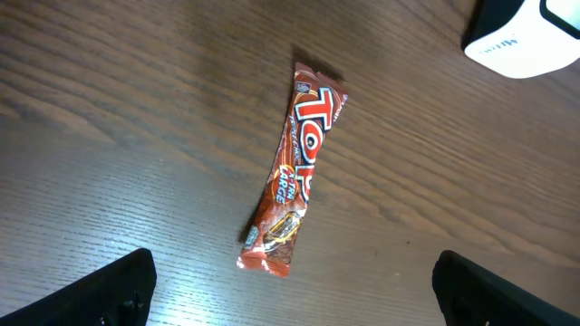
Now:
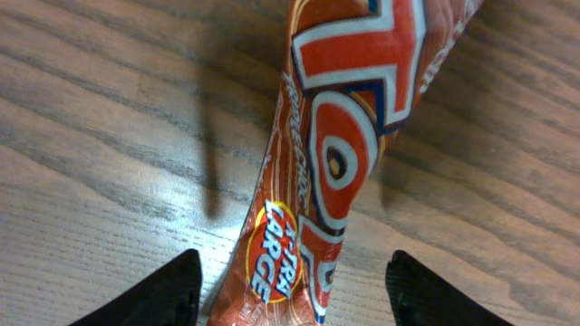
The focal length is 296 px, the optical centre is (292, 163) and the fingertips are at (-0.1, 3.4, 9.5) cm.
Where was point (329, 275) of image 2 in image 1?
[310, 181]
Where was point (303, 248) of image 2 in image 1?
[298, 177]
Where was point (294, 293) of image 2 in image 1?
[295, 197]
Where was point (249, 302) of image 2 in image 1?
[276, 206]
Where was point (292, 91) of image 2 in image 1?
[292, 121]
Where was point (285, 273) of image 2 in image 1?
[290, 191]
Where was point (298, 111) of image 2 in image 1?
[295, 128]
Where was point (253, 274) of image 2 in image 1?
[276, 195]
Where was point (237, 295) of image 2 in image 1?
[269, 205]
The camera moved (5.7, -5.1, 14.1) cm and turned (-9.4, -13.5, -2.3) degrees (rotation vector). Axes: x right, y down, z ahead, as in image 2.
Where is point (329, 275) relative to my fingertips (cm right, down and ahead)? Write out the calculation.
In image 1: (310, 181)
Lens distortion: small
Corrected for the turn = (310, 181) rotated by (9.4, 13.5, 2.3) degrees = (383, 134)
Shift in y = 134 - 275 = -141 px
Pixels from centre = 134 - 163 = -29 px
Depth = (focal length * move down - pixels from centre * move ahead) / shift = (296 * (-5.1) - (-29) * 14.1) / (-141) = (-1509.6 - (-408.9)) / (-141) = -1100.7 / (-141) = 7.8 cm
Right of the camera = (x - centre x) * depth / focal length = (329 - 292) * 7.8 / 296 = 1.0 cm
Down from the camera = (y - centre y) * depth / focal length = (275 - 163) * 7.8 / 296 = 3.0 cm
From the fingertips = (right, down, depth) - fingertips = (1.0, 3.0, 7.8) - (-0.1, 3.4, 9.5) = (1.1, -0.4, -1.7) cm
Is that point where the fingertips would close? maybe
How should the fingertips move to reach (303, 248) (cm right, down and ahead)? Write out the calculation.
In image 1: (298, 177)
Lens distortion: small
Corrected for the turn = (298, 177) rotated by (9.4, 13.5, 2.3) degrees = (370, 129)
Shift in y = 129 - 248 = -119 px
Pixels from centre = 129 - 163 = -34 px
Depth = (focal length * move down - pixels from centre * move ahead) / shift = (296 * (-5.1) - (-34) * 14.1) / (-119) = (-1509.6 - (-479.4)) / (-119) = -1030.2 / (-119) = 8.7 cm
Right of the camera = (x - centre x) * depth / focal length = (303 - 292) * 8.7 / 296 = 0.3 cm
Down from the camera = (y - centre y) * depth / focal length = (248 - 163) * 8.7 / 296 = 2.5 cm
From the fingertips = (right, down, depth) - fingertips = (0.3, 2.5, 8.7) - (-0.1, 3.4, 9.5) = (0.4, -0.9, -0.8) cm
Is that point where the fingertips would close? maybe
